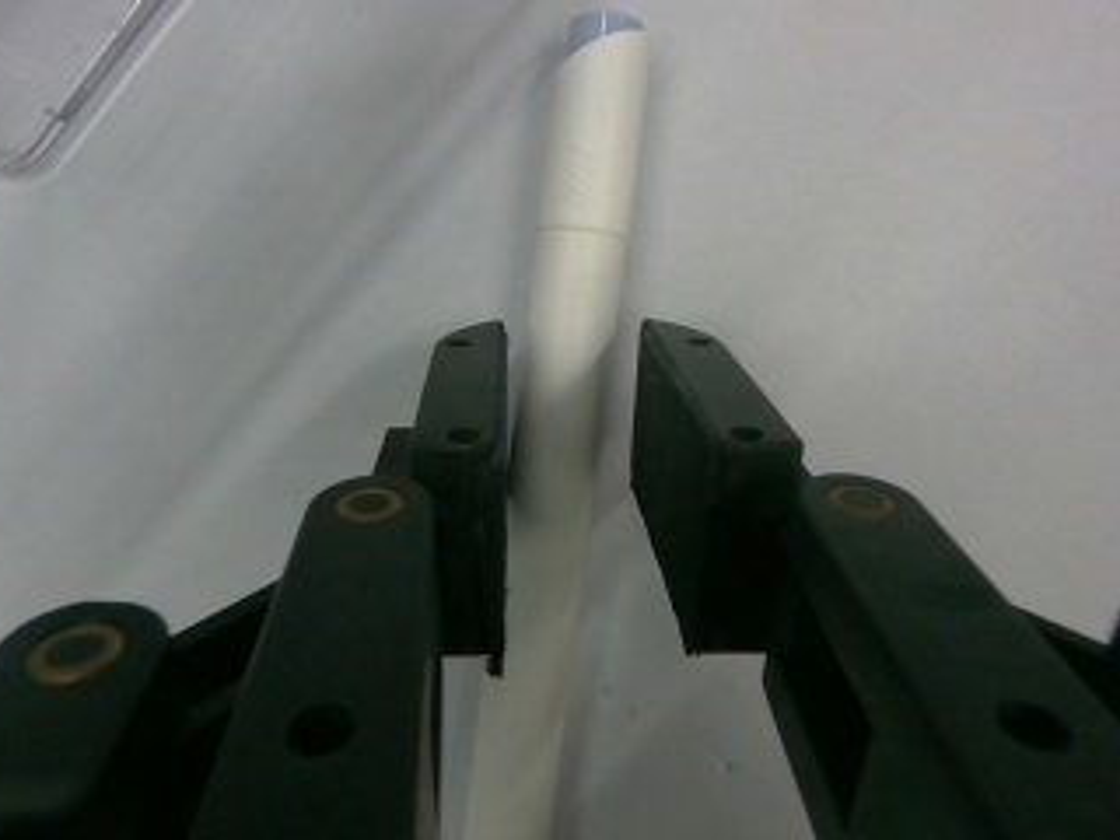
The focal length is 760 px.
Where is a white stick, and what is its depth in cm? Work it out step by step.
Position in the image: (600, 75)
Opposite edges: (521, 423), (597, 433)
Apparent span = √((597 − 521)² + (433 − 423)²) = 77 px
Actual span ≈ 1.0 cm
Depth = focal length × actual span ÷ apparent span = 760 × 1.0 ÷ 77 = 9.9 cm
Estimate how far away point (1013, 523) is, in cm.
11.7
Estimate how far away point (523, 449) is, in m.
0.10
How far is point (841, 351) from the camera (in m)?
0.12
